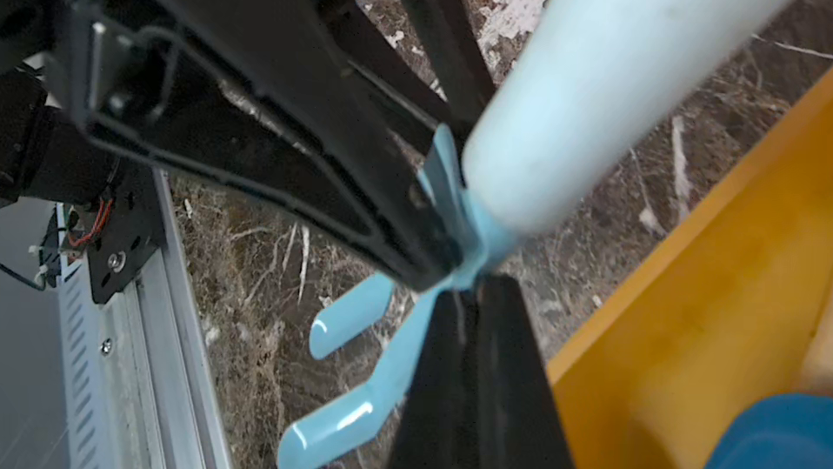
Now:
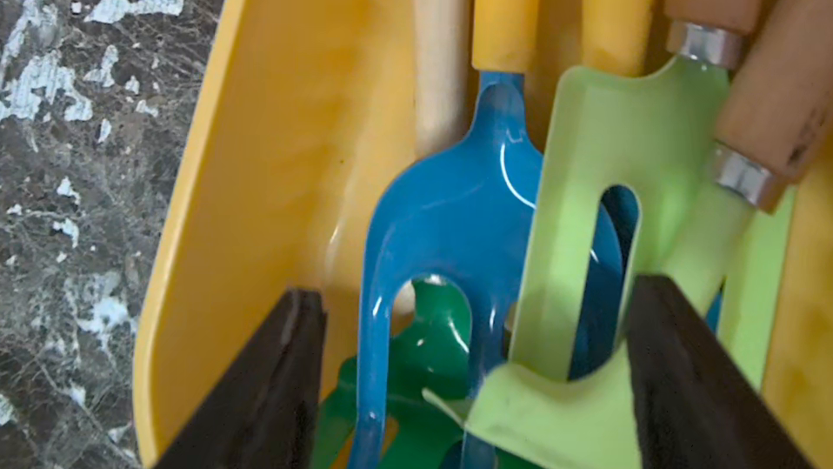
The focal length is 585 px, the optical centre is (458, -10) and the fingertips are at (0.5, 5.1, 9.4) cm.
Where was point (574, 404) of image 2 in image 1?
out of view
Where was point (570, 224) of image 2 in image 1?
out of view
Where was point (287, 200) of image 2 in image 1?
[652, 334]
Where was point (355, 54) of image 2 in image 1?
[759, 249]
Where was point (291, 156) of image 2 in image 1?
[675, 304]
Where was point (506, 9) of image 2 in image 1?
out of view
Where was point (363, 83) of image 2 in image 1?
[751, 274]
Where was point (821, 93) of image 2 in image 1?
out of view
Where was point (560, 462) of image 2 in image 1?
out of view
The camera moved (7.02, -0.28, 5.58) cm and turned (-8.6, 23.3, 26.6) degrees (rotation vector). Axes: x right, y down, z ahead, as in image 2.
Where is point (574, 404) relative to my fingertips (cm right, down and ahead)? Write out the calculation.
Match in image 1: out of view, so can't triangulate
Depth by eye ≈ 13.2 cm
Right of the camera ≈ 2.6 cm
Down from the camera ≈ 8.7 cm
From the fingertips = (right, down, depth) − fingertips = (2.6, 8.7, 13.2) − (0.5, 5.1, 9.4) = (2.1, 3.6, 3.8) cm
Is that point where the fingertips would close? no
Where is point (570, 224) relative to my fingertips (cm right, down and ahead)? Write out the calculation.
Match in image 1: out of view, so can't triangulate
Depth by eye ≈ 14.9 cm
Right of the camera ≈ 2.9 cm
Down from the camera ≈ 5.5 cm
From the fingertips = (right, down, depth) − fingertips = (2.9, 5.5, 14.9) − (0.5, 5.1, 9.4) = (2.4, 0.4, 5.5) cm
Is that point where the fingertips would close? no
